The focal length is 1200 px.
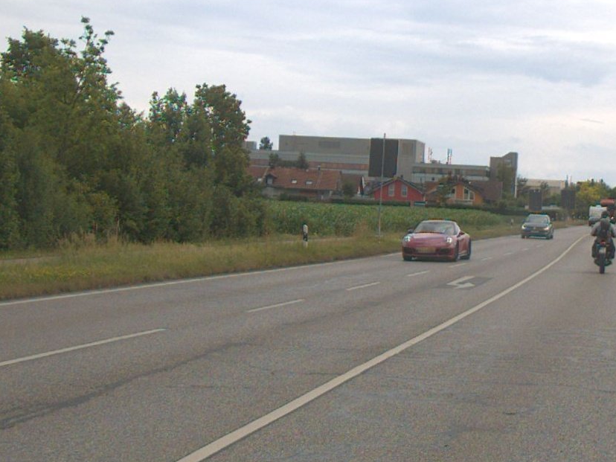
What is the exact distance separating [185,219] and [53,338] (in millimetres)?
32447

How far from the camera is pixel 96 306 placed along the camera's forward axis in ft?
58.3

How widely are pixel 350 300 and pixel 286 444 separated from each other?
12615 millimetres

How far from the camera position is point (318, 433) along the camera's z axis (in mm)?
8286

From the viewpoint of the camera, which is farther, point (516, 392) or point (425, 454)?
point (516, 392)

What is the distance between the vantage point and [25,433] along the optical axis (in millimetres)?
8021

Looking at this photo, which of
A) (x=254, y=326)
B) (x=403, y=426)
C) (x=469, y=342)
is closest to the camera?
(x=403, y=426)

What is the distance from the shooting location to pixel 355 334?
14759mm

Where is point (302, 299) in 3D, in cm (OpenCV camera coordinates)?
(-8, 111, 2054)

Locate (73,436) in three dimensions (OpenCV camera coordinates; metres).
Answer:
(-1.53, 1.28, 8.02)

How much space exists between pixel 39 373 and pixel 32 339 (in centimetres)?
274

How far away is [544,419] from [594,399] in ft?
4.14

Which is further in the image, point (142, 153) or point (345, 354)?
point (142, 153)

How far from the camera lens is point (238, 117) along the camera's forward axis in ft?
183

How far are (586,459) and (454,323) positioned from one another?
30.2ft

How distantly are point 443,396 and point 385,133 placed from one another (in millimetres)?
41262

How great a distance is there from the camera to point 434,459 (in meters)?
7.46

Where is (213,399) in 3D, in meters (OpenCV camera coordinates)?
(-0.74, 1.27, 9.59)

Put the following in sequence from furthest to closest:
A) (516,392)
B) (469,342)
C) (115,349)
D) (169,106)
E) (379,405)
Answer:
(169,106)
(469,342)
(115,349)
(516,392)
(379,405)

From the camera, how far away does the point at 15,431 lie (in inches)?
320

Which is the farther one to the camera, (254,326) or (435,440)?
(254,326)

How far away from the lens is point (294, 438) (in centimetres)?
801

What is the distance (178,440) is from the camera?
795 centimetres
